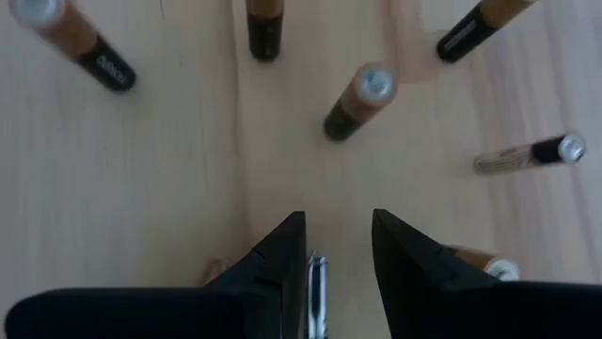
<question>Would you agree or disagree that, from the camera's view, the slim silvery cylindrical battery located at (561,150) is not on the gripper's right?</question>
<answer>Disagree.</answer>
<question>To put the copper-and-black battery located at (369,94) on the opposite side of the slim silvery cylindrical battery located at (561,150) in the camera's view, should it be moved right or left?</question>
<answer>Right.</answer>
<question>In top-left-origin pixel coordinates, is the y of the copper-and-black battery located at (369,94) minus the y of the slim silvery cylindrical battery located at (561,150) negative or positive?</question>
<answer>Negative.</answer>
